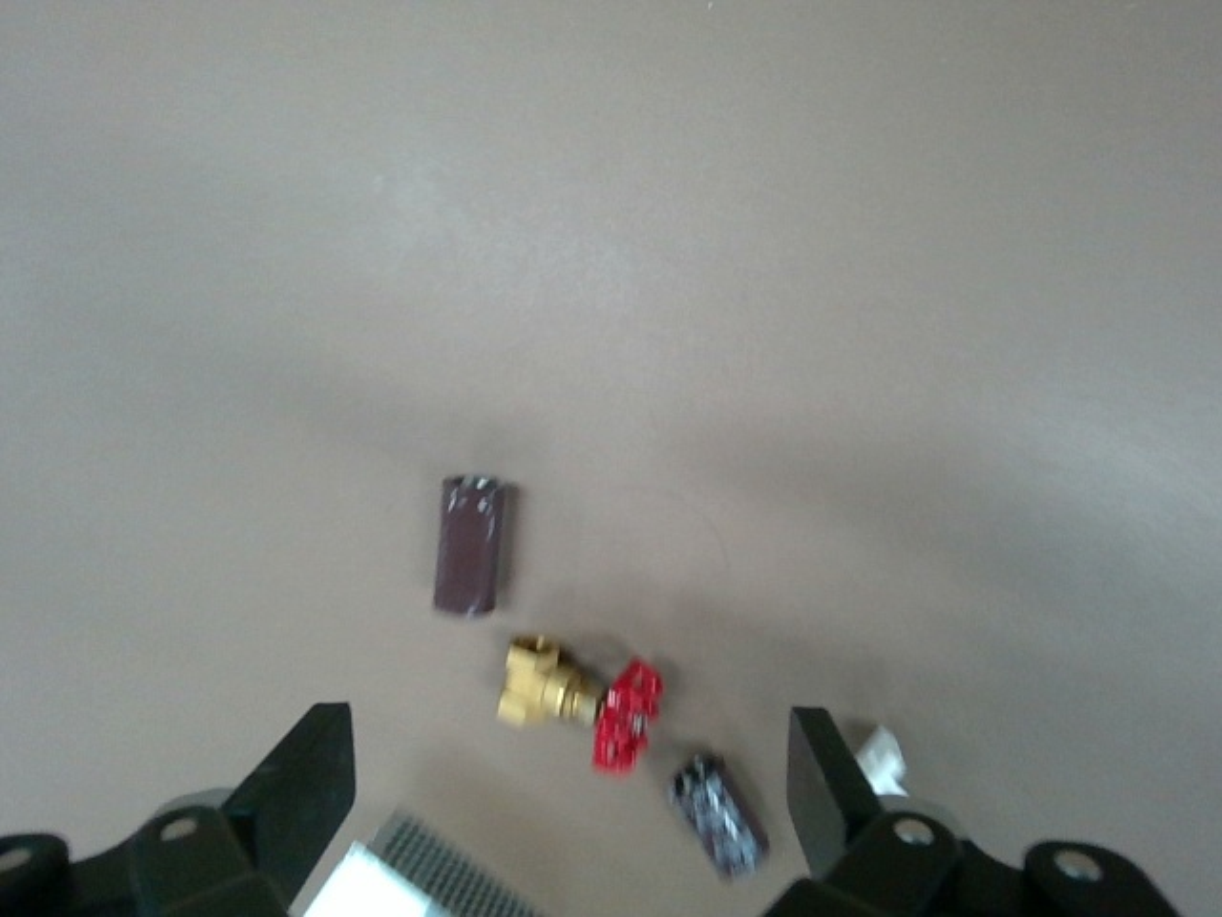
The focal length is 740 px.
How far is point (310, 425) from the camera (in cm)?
36.6
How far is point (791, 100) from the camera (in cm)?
31.2
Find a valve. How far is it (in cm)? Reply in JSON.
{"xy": [575, 698], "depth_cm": 33.9}
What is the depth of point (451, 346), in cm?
35.0
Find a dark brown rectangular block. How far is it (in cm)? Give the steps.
Position in the image: (472, 545)
Edges: (464, 613), (475, 476)
Size in pixels = √((475 − 464)² + (613 − 476)²) = 137 px
Actual size ≈ 6.4 cm
Depth = focal length × actual size ÷ size in pixels = 740 × 6.4 ÷ 137 = 34.6 cm
